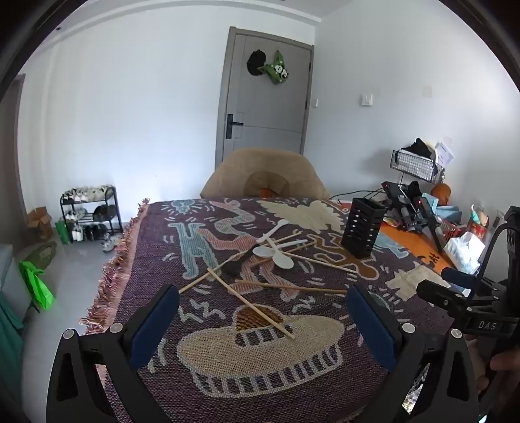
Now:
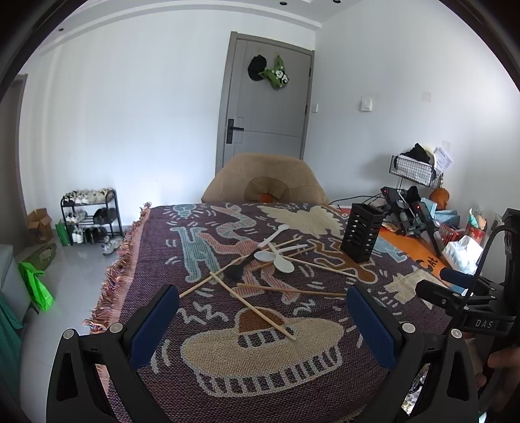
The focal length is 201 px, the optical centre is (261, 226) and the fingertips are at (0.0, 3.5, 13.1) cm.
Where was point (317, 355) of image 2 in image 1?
[317, 354]
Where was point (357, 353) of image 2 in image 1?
[357, 352]
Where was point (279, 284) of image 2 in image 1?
[278, 281]
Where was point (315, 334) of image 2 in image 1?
[314, 332]
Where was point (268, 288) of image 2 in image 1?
[267, 285]
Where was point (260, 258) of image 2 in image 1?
[258, 253]
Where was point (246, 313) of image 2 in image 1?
[244, 311]
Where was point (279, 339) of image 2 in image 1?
[278, 337]
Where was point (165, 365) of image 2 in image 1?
[161, 364]
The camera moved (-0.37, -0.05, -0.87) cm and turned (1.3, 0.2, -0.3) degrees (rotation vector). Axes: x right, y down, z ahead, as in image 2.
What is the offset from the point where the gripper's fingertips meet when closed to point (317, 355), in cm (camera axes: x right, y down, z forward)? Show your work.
Same point in image 1: (317, 354)
Lens distortion: too large to triangulate
Estimated depth: about 21.5 cm
Right of the camera: about 7.3 cm
Down from the camera: about 16.8 cm
Offset = (right, down, depth) - fingertips = (7.3, 16.8, 21.5) - (0.0, 3.5, 13.1) = (7.3, 13.3, 8.4) cm
Between the fingers? no
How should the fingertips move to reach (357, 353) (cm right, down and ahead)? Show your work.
Same point in image 1: (357, 352)
Lens distortion: too large to triangulate
Estimated depth: about 21.3 cm
Right of the camera: about 13.2 cm
Down from the camera: about 17.5 cm
Offset = (right, down, depth) - fingertips = (13.2, 17.5, 21.3) - (0.0, 3.5, 13.1) = (13.2, 14.0, 8.2) cm
Between the fingers? no
